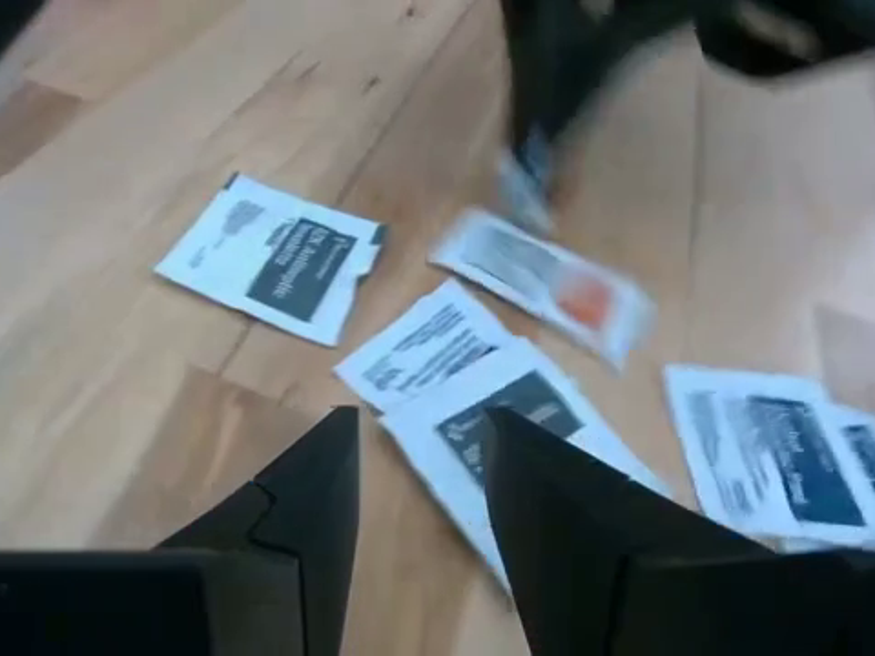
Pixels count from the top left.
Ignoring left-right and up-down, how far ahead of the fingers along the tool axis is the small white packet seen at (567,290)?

0.085m

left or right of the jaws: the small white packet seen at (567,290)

Right

